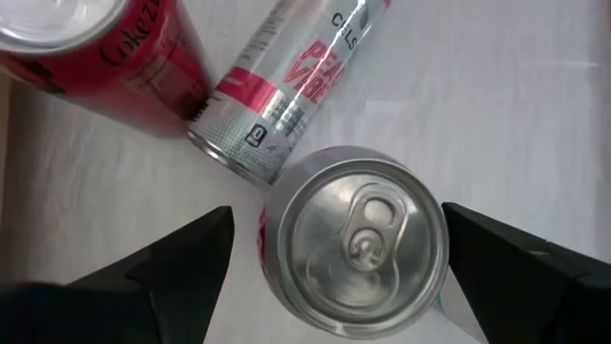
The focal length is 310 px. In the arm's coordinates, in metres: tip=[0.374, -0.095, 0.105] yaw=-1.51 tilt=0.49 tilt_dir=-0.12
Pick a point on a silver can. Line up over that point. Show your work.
Silver can: at (285, 86)
Spot straight below the gripper: (334, 223)
Gap right in the picture: about -0.016 m
Gap up in the picture: about 0.068 m
Picture right, in the arm's axes = (cos(yaw), sin(yaw)) = (cos(-1.51), sin(-1.51)) = (0.061, -0.998)
Picture up, in the arm's axes = (-sin(yaw), cos(yaw)) = (0.998, 0.061)
Move = gap right * picture right + gap up * picture up = -0.016 * (0.061, -0.998) + 0.068 * (0.998, 0.061) = (0.067, 0.020) m
Target = tip + move = (0.374, -0.095) + (0.067, 0.020) = (0.441, -0.075) m
Length of the move = sqrt(0.067^2 + 0.020^2) = 0.070 m
Lined up to begin with (within 0.02 m)? 0.070 >= 0.02, so no
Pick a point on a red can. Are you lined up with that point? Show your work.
Red can: at (105, 57)
Spot straight below the gripper: (334, 223)
Gap right in the picture: about -0.074 m
Gap up in the picture: about 0.051 m
Picture right, in the arm's axes = (cos(yaw), sin(yaw)) = (cos(-1.51), sin(-1.51)) = (0.061, -0.998)
Picture up, in the arm's axes = (-sin(yaw), cos(yaw)) = (0.998, 0.061)
Move = gap right * picture right + gap up * picture up = -0.074 * (0.061, -0.998) + 0.051 * (0.998, 0.061) = (0.046, 0.077) m
Target = tip + move = (0.374, -0.095) + (0.046, 0.077) = (0.420, -0.018) m
Length of the move = sqrt(0.046^2 + 0.077^2) = 0.090 m
Lined up (within 0.02 m)? 0.090 >= 0.02, so no
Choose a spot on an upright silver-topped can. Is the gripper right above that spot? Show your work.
Upright silver-topped can: at (353, 242)
Spot straight below the gripper: (334, 223)
Gap right in the picture: about 0.002 m
Gap up in the picture: about -0.005 m
Picture right, in the arm's axes = (cos(yaw), sin(yaw)) = (cos(-1.51), sin(-1.51)) = (0.061, -0.998)
Picture up, in the arm's axes = (-sin(yaw), cos(yaw)) = (0.998, 0.061)
Move = gap right * picture right + gap up * picture up = 0.002 * (0.061, -0.998) + (-0.005) * (0.998, 0.061) = (-0.005, -0.002) m
Target = tip + move = (0.374, -0.095) + (-0.005, -0.002) = (0.369, -0.097) m
Length of the move = sqrt((-0.005)^2 + (-0.002)^2) = 0.005 m
Lined up (within 0.02 m)? 0.005 < 0.02, so yes
